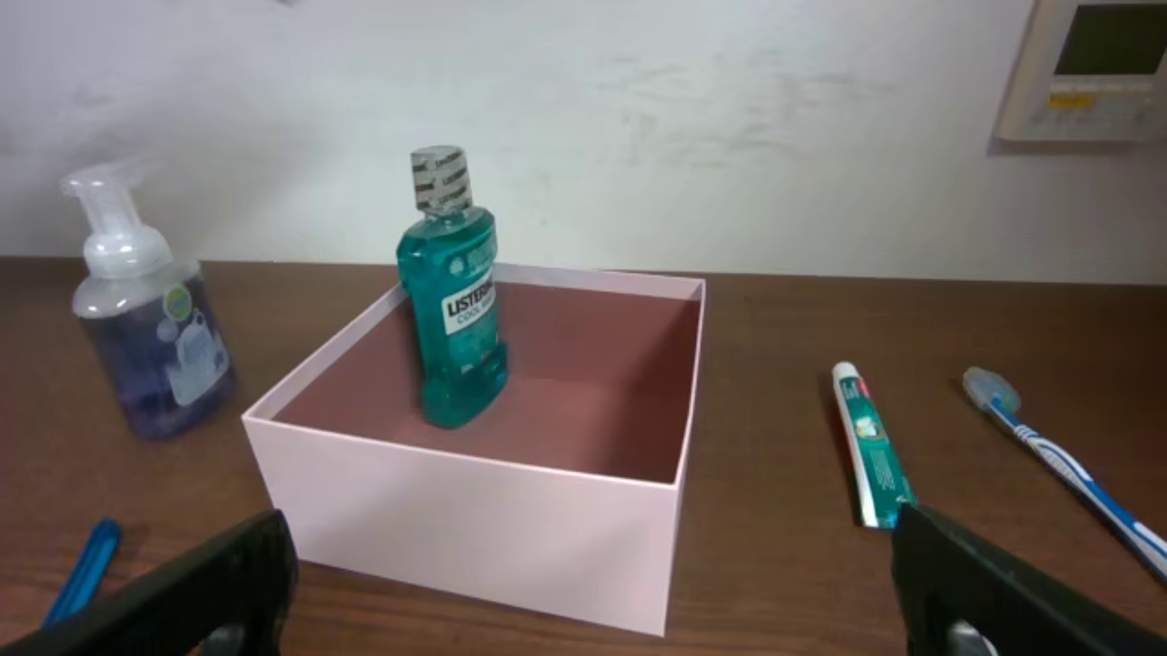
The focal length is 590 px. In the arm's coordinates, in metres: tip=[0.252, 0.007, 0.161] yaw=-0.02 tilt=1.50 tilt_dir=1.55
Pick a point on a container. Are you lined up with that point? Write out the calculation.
Container: at (476, 529)
Going straight down, the gripper lands: below the picture
Error right in the picture ~ -0.044 m
Error up in the picture ~ 0.113 m
Picture right, in the arm's axes = (cos(yaw), sin(yaw)) = (cos(-0.02), sin(-0.02)) = (1.000, -0.020)
Picture up, in the arm's axes = (-sin(yaw), cos(yaw)) = (0.020, 1.000)
Move = error right * picture right + error up * picture up = -0.044 * (1.000, -0.020) + 0.113 * (0.020, 1.000) = (-0.042, 0.114) m
New position = tip + move = (0.252, 0.007) + (-0.042, 0.114) = (0.210, 0.121) m
Distance to move = sqrt((-0.042)**2 + 0.114**2) = 0.121 m
Lined up (within 0.02 m)? 0.121 >= 0.02, so no
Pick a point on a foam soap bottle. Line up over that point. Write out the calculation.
Foam soap bottle: at (155, 312)
Going straight down, the gripper lands: below the picture
Error right in the picture ~ -0.262 m
Error up in the picture ~ 0.255 m
Picture right, in the arm's axes = (cos(yaw), sin(yaw)) = (cos(-0.02), sin(-0.02)) = (1.000, -0.020)
Picture up, in the arm's axes = (-sin(yaw), cos(yaw)) = (0.020, 1.000)
Move = error right * picture right + error up * picture up = -0.262 * (1.000, -0.020) + 0.255 * (0.020, 1.000) = (-0.257, 0.260) m
New position = tip + move = (0.252, 0.007) + (-0.257, 0.260) = (-0.005, 0.267) m
Distance to move = sqrt((-0.257)**2 + 0.260**2) = 0.366 m
Lined up before moving (within 0.02 m)? 0.366 >= 0.02, so no
